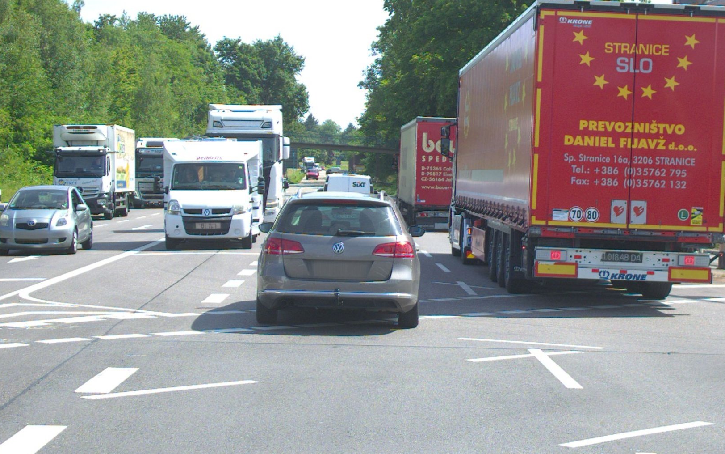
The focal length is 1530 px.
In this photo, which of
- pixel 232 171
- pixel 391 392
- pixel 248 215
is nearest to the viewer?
pixel 391 392

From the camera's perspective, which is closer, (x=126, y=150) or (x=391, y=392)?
(x=391, y=392)

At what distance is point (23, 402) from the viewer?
1039 cm

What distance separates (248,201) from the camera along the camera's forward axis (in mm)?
34948

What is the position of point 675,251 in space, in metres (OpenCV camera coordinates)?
(4.24, 0.33, 20.70)

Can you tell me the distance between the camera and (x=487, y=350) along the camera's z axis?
1472 centimetres

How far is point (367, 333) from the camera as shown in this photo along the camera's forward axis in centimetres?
1593

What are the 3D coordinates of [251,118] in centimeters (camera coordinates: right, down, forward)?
(-353, -340, 4847)

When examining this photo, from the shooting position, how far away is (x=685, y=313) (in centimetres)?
1994

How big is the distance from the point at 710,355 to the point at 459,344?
8.03 ft

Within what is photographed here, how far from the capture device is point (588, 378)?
12593 mm

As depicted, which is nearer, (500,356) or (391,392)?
(391,392)

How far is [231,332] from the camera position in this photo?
15669 mm

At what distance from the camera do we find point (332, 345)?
47.5 feet

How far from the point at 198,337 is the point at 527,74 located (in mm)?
8796

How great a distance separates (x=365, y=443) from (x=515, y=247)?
14900 millimetres

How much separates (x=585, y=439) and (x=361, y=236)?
244 inches

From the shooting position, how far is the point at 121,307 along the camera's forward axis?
59.8 feet

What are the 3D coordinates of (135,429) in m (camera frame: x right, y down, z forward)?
(-1.39, 1.23, 9.42)

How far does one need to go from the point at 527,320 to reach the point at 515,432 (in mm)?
8383

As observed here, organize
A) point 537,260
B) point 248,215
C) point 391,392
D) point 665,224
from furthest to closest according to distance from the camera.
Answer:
point 248,215 > point 537,260 > point 665,224 > point 391,392

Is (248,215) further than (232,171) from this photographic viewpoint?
No

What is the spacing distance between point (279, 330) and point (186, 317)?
5.59ft
